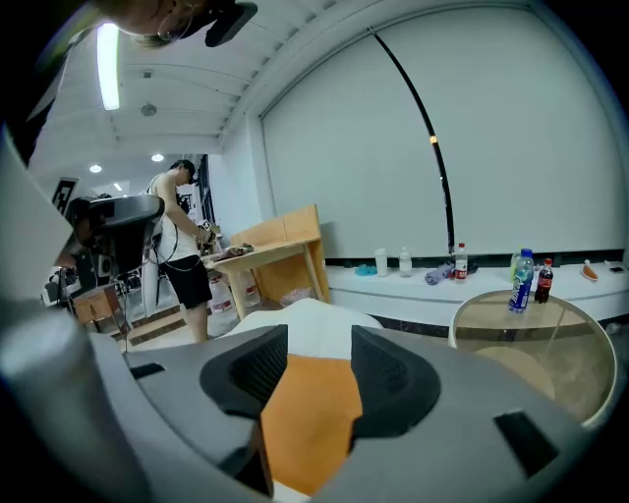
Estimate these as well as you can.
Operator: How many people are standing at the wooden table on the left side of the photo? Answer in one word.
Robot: One
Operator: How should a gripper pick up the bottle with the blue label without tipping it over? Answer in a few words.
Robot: Grip its middle gently, keeping it upright.
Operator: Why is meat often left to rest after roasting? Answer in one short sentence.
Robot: Resting helps the meat keep its juices when it is cut.
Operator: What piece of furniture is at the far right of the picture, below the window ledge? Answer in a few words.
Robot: A round table
Operator: How far is the surface at [320, 122] located from the spot @ [311, 319]? Answer in m. A rough figure will do. Digits only.
Robot: 1.56
